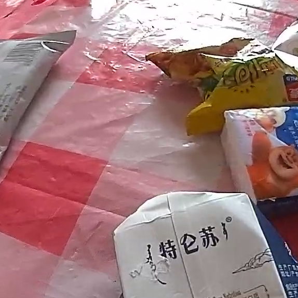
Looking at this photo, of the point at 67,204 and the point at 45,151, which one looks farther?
the point at 45,151

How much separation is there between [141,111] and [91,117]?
3.1 cm

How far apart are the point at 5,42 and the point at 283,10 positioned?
0.257 m

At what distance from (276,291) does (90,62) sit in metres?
0.200

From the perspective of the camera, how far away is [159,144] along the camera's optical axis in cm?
17.2

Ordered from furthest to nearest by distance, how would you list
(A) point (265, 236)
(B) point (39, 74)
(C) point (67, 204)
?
1. (B) point (39, 74)
2. (C) point (67, 204)
3. (A) point (265, 236)

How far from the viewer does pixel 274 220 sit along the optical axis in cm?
13.6

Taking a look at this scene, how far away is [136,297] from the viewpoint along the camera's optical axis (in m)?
0.100

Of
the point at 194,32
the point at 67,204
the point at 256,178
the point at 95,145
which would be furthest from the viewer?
the point at 194,32

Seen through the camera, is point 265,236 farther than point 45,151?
No

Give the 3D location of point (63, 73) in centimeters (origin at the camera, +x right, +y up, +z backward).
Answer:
(-6.4, 5.6, -22.5)

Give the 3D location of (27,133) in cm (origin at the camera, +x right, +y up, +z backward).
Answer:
(-7.6, 1.2, -18.8)

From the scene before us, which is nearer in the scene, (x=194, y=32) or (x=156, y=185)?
(x=156, y=185)

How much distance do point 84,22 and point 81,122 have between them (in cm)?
13.4

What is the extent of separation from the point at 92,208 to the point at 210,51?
114 millimetres

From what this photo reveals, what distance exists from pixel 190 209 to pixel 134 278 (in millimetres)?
33

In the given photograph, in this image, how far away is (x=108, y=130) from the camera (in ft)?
0.599

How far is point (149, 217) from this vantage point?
0.118 meters

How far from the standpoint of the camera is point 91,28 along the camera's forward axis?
26.7cm

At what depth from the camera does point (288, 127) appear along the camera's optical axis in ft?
0.457

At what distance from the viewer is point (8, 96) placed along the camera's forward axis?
7.26 inches

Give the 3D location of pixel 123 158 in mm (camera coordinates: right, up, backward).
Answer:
(-14, -5, -168)

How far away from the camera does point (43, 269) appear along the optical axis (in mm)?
132
